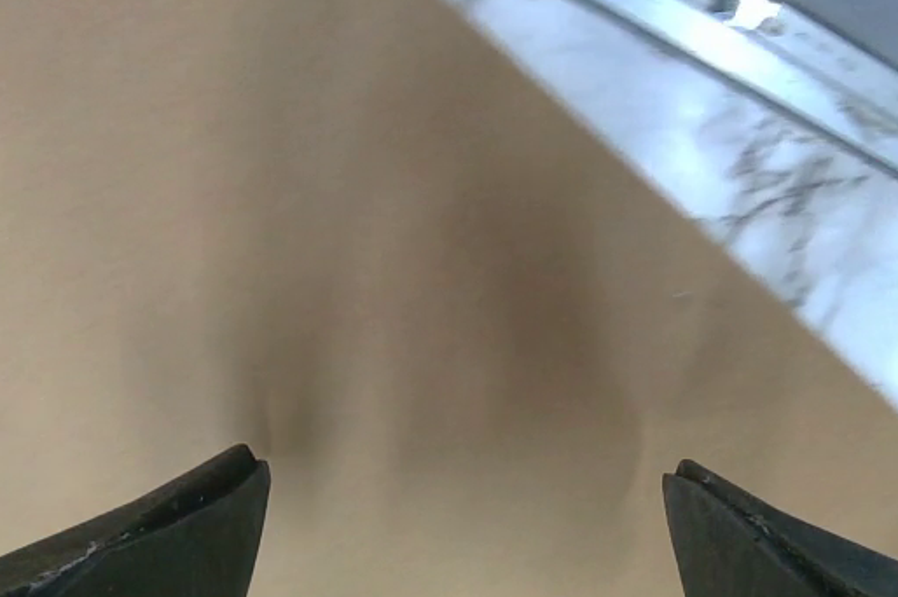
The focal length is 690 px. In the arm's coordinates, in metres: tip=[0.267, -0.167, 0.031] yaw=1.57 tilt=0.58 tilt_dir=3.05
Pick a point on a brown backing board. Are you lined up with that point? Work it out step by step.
Brown backing board: at (360, 229)
Where the gripper would land: (461, 447)
Gap right in the image ~ -0.021 m
Gap up in the image ~ 0.052 m
Image right, in the arm's axes = (cos(yaw), sin(yaw)) = (cos(1.57), sin(1.57)) = (0.001, 1.000)
Image up, in the arm's axes = (-sin(yaw), cos(yaw)) = (-1.000, 0.001)
Move = gap right * image right + gap up * image up = -0.021 * (0.001, 1.000) + 0.052 * (-1.000, 0.001) = (-0.052, -0.021) m
New position = tip + move = (0.267, -0.167) + (-0.052, -0.021) = (0.215, -0.188) m
Distance to move = sqrt((-0.052)**2 + (-0.021)**2) = 0.056 m
Lined up (within 0.02 m)? 0.056 >= 0.02, so no
